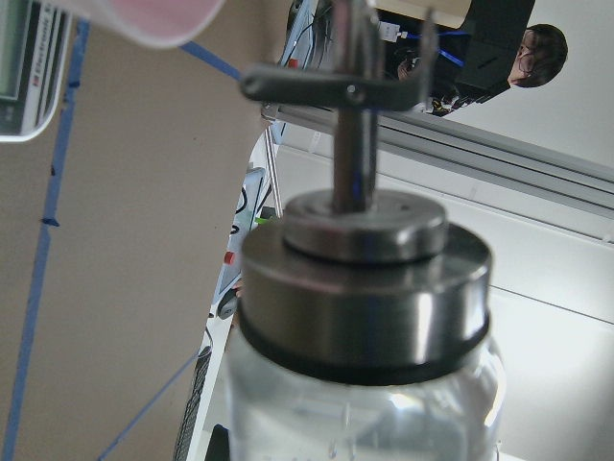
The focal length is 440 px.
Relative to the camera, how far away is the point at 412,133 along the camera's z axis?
1.888ft

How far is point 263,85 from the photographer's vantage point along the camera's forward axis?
6.75 inches

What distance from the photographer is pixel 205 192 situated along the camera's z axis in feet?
1.64

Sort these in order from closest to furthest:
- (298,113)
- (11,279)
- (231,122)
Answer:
(11,279)
(231,122)
(298,113)

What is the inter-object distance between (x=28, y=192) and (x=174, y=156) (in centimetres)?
16.8

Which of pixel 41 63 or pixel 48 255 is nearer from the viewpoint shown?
pixel 41 63

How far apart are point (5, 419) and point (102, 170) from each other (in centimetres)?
16.4

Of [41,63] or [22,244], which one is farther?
[22,244]

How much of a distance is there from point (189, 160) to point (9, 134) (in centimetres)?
24.9

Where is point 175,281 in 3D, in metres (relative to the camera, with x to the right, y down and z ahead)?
(-0.148, 0.058, 0.492)

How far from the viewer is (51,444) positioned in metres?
0.33

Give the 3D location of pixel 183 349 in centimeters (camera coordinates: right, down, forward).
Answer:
(-17.1, 16.5, 61.1)

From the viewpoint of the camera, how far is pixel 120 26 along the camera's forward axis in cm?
7.0

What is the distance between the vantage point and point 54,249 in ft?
0.88

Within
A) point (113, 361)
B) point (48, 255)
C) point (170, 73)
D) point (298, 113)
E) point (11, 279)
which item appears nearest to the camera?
point (11, 279)

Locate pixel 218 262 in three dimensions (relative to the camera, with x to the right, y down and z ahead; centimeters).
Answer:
(-13.1, 4.9, 64.7)

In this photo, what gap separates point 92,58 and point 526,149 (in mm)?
504

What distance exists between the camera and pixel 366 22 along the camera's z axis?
181 millimetres

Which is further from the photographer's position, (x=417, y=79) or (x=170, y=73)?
(x=170, y=73)

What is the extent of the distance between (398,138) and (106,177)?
38.8 centimetres

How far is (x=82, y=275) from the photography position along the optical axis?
305mm

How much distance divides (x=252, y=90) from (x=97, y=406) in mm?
349

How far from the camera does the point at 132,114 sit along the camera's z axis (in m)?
0.31
